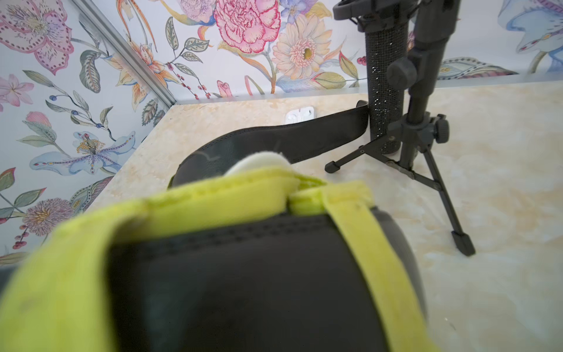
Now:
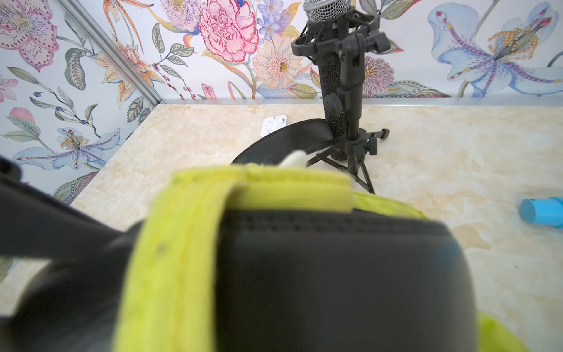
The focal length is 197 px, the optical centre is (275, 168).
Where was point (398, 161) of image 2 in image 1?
[462, 152]
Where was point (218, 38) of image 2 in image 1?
[236, 27]
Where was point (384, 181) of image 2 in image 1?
[447, 177]
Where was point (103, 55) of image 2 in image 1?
[117, 57]
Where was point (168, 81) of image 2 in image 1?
[182, 81]
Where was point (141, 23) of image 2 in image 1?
[154, 18]
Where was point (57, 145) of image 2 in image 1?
[73, 150]
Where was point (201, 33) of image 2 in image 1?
[216, 23]
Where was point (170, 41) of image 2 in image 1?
[184, 36]
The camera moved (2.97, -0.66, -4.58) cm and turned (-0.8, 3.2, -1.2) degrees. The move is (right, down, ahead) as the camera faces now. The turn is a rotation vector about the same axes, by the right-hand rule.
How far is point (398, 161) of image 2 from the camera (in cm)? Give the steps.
Same point in image 1: (462, 152)
Lens distortion: small
Without the rotation = (462, 152) rotated by (0.8, -3.2, 1.2) degrees = (443, 154)
Shift in x = 443 − 398 = 45 px
Pixels from centre = 443 − 275 = 168 px
Depth = (focal length × move right − pixels from centre × move ahead) ÷ shift = (197 × 2.97 − 168 × (-4.58)) ÷ 45 = (585.09 − (-769.44)) ÷ 45 = 1354.53 ÷ 45 = 30.1 cm
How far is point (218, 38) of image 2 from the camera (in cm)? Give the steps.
Same point in image 1: (236, 27)
Lens distortion: small, but non-square pixels can throw off triangulation
Depth by eye ≈ 44.4 cm
